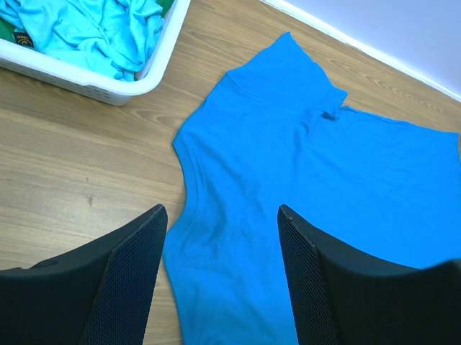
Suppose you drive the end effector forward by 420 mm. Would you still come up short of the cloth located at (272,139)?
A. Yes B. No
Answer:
B
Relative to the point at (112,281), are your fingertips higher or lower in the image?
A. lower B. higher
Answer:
B
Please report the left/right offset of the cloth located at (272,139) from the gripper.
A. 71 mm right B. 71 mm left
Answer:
A
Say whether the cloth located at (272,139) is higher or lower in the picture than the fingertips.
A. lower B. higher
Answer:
B
